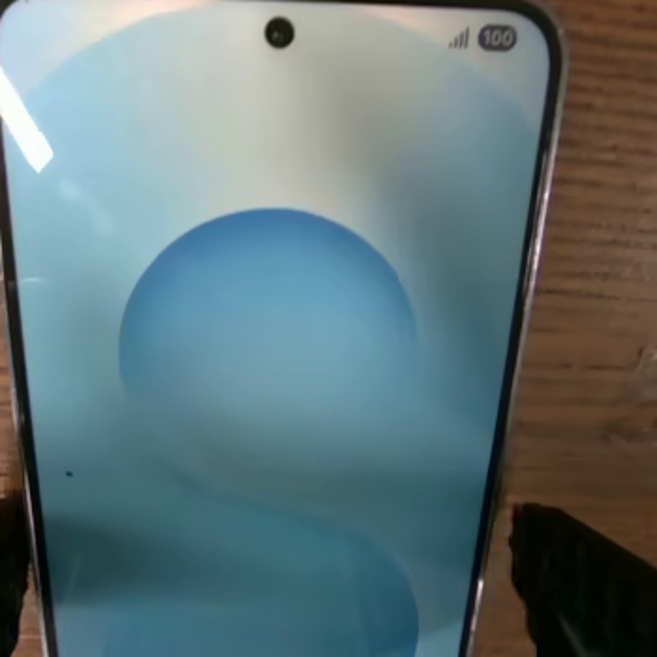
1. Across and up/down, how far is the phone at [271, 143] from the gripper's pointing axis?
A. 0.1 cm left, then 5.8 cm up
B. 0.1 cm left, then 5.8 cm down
A
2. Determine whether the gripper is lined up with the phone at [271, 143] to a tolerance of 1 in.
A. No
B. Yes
A
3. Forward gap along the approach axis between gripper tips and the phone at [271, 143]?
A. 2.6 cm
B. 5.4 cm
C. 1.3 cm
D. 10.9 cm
C
